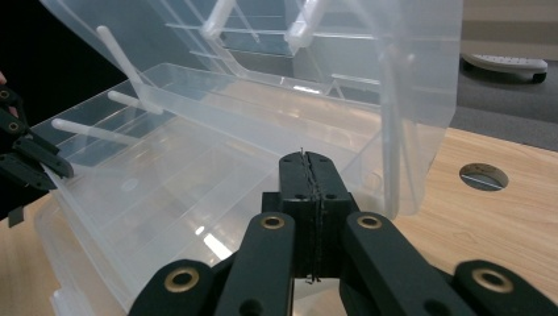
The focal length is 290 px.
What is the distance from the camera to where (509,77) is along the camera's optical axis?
4.903ft

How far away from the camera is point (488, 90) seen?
4.766ft

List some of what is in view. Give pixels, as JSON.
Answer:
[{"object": "tray ribs", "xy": [99, 131]}]

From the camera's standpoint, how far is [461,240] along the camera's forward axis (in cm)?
28.8

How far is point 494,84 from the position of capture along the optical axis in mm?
1473

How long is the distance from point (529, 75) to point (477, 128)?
54.1 cm

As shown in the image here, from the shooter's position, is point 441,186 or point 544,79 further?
point 544,79

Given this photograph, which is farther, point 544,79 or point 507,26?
point 544,79

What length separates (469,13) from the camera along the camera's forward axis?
1091mm

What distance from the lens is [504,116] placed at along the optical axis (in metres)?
1.29

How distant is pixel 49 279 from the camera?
355 mm

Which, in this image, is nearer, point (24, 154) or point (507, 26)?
point (24, 154)

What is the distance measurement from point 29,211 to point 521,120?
1.69 metres

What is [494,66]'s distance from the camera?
1.47m

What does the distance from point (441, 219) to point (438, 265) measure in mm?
58

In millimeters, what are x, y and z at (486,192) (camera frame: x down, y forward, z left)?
(40, 325, -238)

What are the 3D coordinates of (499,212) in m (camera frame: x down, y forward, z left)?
(0.059, 0.303, -0.236)

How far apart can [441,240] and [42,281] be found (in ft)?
1.54
